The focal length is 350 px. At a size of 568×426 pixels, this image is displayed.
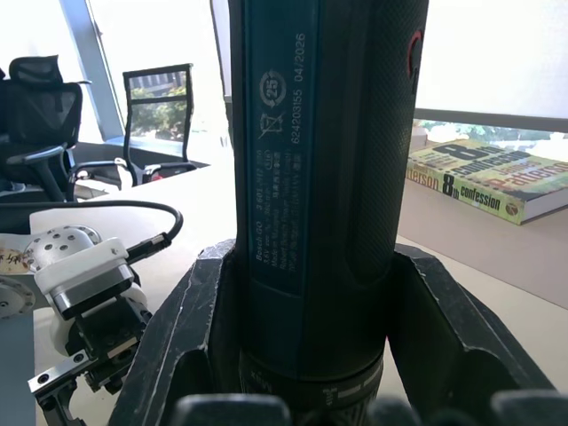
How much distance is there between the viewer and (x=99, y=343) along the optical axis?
183 mm

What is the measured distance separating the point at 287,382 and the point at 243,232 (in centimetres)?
3.6

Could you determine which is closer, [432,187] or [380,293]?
[380,293]

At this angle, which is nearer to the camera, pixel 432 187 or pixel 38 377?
pixel 38 377

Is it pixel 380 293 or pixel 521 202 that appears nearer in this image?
pixel 380 293

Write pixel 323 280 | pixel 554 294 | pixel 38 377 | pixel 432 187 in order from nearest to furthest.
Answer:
pixel 323 280 → pixel 38 377 → pixel 554 294 → pixel 432 187

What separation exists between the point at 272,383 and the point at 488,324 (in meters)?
0.05

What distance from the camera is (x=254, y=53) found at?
2.38 inches

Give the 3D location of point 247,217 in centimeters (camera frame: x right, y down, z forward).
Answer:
(-0.8, 0.1, 7.0)

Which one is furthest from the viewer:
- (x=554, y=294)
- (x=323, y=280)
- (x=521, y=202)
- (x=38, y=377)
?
(x=521, y=202)

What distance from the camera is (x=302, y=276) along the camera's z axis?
0.221 ft

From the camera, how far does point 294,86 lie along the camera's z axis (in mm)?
59

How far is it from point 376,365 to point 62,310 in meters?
0.16

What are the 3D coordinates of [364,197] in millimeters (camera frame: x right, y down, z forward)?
(14, -2, 63)

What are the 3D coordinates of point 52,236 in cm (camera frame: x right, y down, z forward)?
(-17.6, 1.9, 25.7)

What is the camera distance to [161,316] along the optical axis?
0.207 ft

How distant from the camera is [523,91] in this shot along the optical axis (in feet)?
2.43

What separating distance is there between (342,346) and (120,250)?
168 mm

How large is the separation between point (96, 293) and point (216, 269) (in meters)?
0.13

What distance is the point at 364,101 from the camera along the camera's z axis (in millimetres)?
59

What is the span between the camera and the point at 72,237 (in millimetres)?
254

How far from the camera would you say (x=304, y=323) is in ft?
0.23
